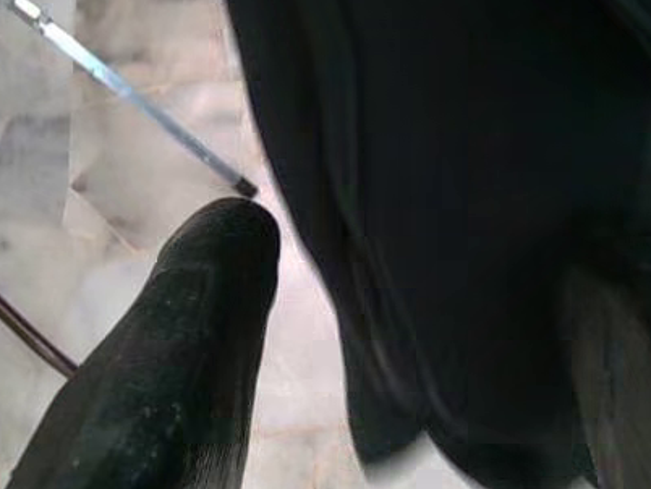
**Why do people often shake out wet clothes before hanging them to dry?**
Shaking them out helps loosen wrinkles so they dry smoother.

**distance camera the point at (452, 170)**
Roughly 3.7in.

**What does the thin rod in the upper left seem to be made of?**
It looks like shiny metal with a dark tip.

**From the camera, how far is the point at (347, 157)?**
Roughly 3.8in.

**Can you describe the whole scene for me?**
A large piece of dark fabric fills much of the right side, hanging or draped above a pale, marbled surface. A dark, rounded gripper finger reaches up from the lower left. A thin, shiny metal rod with a dark tip slants in from the upper left.

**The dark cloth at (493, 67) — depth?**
Roughly 3.4in.

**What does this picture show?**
It shows a close view of dark fabric beside a rounded dark gripper finger and a thin rod, with a pale marbled surface behind them.

